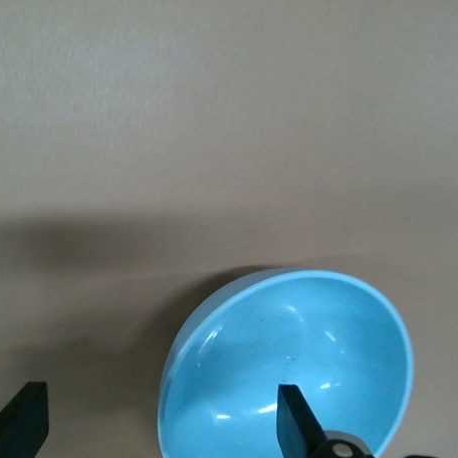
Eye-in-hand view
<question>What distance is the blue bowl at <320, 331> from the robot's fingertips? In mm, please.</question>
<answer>108 millimeters</answer>
